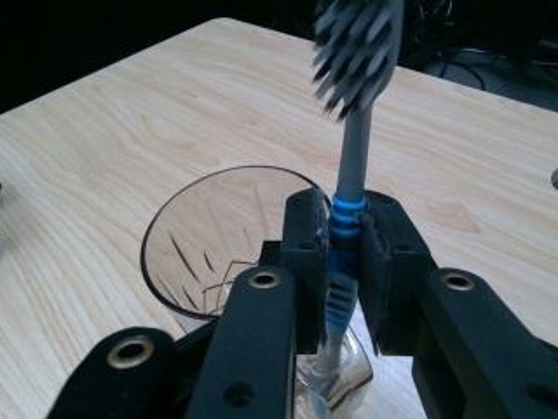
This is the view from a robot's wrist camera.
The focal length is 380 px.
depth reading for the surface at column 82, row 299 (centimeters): 27
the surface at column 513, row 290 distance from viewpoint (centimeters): 22
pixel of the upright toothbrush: column 349, row 164
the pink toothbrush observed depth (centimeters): not in frame
